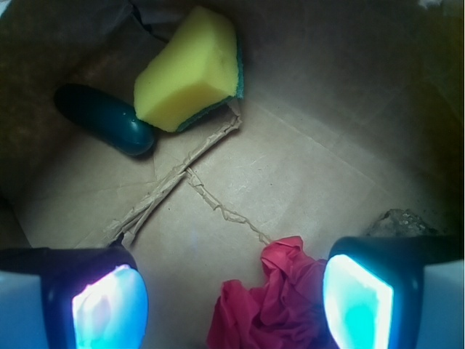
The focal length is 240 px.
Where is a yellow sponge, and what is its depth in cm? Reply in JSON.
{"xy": [192, 74], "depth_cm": 10.3}
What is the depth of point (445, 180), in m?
0.114
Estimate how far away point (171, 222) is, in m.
0.133
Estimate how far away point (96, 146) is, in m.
0.149
